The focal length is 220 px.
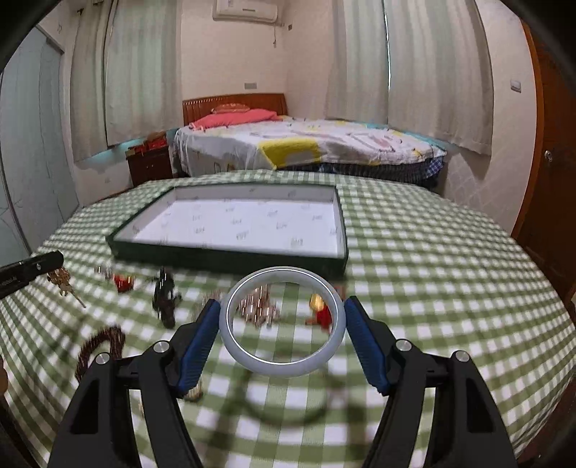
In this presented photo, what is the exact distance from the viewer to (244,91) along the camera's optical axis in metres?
2.257

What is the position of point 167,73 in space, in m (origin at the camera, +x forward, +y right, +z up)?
(1.557, -1.208, 1.847)

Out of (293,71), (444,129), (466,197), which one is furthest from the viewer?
(293,71)

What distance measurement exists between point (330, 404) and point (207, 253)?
0.182 meters

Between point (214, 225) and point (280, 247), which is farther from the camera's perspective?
point (214, 225)

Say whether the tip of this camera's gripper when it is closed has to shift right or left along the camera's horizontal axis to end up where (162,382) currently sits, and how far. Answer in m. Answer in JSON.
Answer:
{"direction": "left", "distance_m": 0.038}

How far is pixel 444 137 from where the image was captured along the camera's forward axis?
1081mm

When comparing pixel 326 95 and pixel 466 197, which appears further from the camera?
pixel 326 95

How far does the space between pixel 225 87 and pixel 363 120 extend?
169.3 centimetres

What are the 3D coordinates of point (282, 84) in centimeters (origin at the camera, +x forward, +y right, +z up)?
(242.2, 1.9, 223.0)

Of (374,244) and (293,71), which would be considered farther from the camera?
(293,71)

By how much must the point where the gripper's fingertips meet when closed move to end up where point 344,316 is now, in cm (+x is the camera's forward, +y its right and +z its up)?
(-2.1, 3.2, 0.0)

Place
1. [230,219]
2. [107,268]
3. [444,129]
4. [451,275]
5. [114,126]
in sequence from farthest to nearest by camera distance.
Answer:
[114,126], [444,129], [230,219], [107,268], [451,275]

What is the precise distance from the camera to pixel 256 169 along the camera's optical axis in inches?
24.85

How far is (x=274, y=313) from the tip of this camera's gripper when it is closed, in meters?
0.064

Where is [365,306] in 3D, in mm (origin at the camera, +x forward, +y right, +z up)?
(192, 79, -56)

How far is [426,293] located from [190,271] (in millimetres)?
268

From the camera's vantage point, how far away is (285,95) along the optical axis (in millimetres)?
2483

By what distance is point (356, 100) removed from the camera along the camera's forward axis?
1.569 metres

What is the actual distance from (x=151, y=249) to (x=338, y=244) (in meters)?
0.229

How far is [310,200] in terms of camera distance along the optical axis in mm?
384

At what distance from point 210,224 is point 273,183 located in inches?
5.38

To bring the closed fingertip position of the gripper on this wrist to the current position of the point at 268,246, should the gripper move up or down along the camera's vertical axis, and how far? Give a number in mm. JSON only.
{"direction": "up", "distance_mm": 37}

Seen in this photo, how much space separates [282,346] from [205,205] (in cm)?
31.3

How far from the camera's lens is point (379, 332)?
7.8 centimetres

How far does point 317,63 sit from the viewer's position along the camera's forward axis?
181.3cm

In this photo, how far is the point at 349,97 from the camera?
1.611 metres
